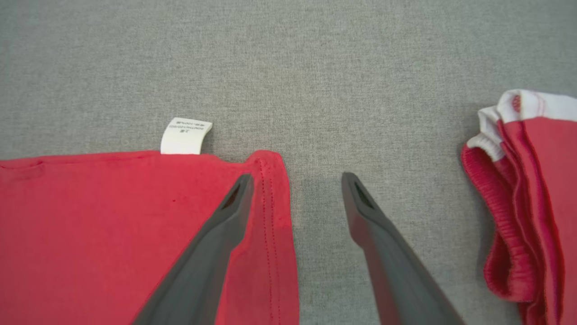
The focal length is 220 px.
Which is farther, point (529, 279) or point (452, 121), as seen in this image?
point (452, 121)

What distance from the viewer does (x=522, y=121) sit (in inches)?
4.71

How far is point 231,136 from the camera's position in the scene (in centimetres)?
15.3

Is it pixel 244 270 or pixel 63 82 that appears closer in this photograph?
pixel 244 270

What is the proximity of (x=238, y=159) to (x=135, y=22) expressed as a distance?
0.141 metres

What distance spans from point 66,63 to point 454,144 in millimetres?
296

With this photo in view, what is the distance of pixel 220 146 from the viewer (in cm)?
15.2

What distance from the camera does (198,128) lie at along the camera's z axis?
0.479 feet

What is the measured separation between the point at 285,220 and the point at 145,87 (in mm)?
137

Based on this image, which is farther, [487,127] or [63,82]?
[63,82]

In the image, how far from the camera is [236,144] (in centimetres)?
15.2

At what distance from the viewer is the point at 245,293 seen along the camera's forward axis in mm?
136

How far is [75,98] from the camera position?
0.520 feet

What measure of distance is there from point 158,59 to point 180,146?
76 mm

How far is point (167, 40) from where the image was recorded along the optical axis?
0.168 m

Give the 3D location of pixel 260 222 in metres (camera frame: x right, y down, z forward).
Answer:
(-0.017, 0.039, 0.141)

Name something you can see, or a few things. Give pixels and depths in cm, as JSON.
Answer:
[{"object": "care label", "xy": [185, 135], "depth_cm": 14.2}]

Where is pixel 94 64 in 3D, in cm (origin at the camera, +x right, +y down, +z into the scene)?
(-14.7, -7.3, 16.4)
